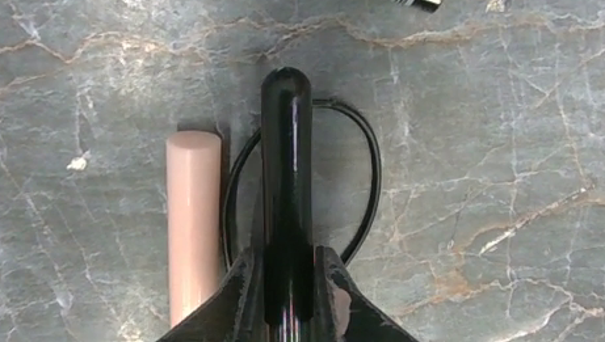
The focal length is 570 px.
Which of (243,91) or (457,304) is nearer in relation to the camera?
(243,91)

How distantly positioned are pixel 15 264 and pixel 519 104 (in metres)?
0.138

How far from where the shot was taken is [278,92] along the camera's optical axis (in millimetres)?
118

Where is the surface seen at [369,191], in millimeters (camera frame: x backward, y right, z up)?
(-147, 17, -6)

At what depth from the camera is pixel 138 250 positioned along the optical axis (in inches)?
5.98

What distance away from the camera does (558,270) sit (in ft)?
0.524

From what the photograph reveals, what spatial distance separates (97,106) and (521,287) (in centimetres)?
12.5

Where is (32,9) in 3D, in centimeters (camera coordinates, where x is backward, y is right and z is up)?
(-12.6, -6.0, 3.6)

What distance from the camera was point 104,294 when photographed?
15.7 cm

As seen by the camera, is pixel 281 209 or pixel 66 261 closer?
pixel 281 209

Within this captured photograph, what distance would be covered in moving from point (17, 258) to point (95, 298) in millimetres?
23

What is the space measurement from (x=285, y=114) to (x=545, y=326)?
108 mm

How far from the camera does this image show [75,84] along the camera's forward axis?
0.435 ft

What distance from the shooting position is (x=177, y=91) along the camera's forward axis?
134 mm

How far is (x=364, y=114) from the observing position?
0.139 metres

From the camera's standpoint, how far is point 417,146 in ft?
0.468

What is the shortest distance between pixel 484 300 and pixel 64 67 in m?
0.128

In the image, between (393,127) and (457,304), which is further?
(457,304)

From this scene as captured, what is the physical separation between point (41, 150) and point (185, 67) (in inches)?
1.67

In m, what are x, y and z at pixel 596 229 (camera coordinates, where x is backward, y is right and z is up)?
(-0.155, 0.080, -0.016)

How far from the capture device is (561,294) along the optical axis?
0.163 m
